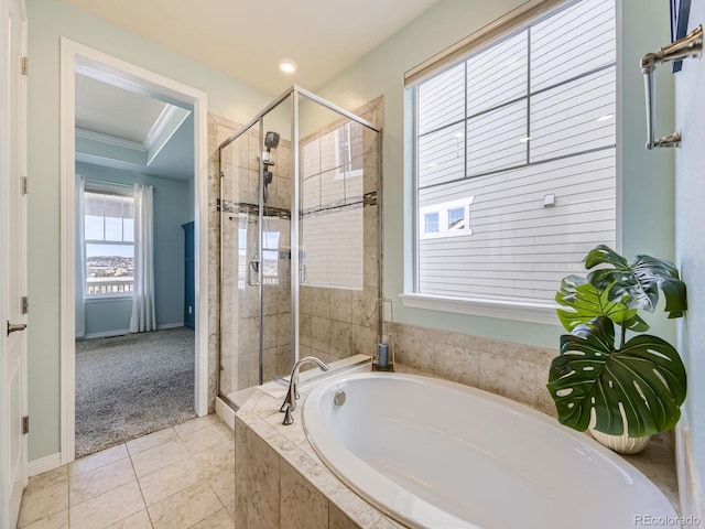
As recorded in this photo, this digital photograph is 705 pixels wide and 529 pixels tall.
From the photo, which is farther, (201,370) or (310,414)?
(201,370)

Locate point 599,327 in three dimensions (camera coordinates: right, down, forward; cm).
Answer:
(68, 18, 84)

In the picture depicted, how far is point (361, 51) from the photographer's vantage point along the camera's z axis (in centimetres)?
224

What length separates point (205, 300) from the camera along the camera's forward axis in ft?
7.72

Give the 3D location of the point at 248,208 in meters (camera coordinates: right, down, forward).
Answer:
(-0.82, -0.44, 2.40)

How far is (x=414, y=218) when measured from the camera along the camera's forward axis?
6.81ft

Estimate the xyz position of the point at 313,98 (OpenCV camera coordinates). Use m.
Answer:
(-0.25, -1.08, 1.98)

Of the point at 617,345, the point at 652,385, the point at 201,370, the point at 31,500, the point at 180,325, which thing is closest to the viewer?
the point at 652,385

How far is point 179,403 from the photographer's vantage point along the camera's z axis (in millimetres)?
2521

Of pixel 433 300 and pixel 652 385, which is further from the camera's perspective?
pixel 433 300

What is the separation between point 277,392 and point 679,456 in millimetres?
1550

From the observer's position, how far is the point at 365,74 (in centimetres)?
228

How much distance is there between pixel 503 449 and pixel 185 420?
2.16 metres

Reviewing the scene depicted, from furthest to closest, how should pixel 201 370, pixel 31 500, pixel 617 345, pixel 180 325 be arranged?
pixel 180 325, pixel 201 370, pixel 31 500, pixel 617 345

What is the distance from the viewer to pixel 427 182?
6.63 ft

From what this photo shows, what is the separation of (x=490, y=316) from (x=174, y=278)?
548cm

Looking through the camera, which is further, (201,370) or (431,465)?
(201,370)

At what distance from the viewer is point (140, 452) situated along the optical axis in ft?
6.25

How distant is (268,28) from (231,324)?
215cm

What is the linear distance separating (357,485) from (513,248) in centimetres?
133

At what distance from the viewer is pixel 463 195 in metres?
1.84

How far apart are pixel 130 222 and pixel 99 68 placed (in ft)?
12.0

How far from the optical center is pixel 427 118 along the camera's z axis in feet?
6.67
